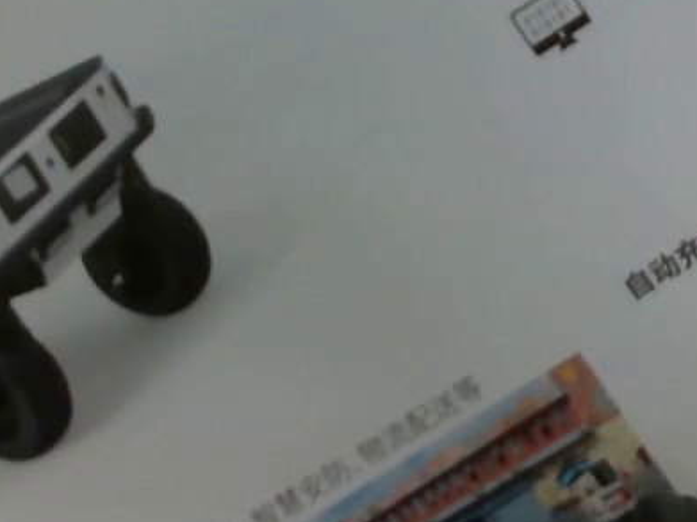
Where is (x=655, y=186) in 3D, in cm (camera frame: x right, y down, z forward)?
(4.4, -1.1, 16.1)

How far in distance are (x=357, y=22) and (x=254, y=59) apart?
1.7 centimetres

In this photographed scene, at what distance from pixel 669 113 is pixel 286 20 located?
0.059 m

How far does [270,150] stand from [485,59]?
35mm

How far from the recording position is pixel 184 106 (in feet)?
0.534

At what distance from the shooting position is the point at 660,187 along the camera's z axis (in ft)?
0.527

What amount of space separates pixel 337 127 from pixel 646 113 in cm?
4.6

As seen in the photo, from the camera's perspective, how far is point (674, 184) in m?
0.161

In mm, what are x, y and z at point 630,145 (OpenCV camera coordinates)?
(41, -17, 163)

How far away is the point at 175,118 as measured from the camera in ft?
0.533

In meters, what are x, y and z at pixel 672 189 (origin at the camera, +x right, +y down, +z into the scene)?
(0.047, -0.010, 0.161)

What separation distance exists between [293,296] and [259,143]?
0.024 meters

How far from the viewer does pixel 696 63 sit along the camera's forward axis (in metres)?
0.166

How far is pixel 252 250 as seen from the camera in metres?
0.159

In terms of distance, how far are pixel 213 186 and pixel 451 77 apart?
4.0cm

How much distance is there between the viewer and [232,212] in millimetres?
160

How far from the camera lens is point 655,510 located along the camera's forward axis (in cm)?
10.7

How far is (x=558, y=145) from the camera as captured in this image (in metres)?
0.163
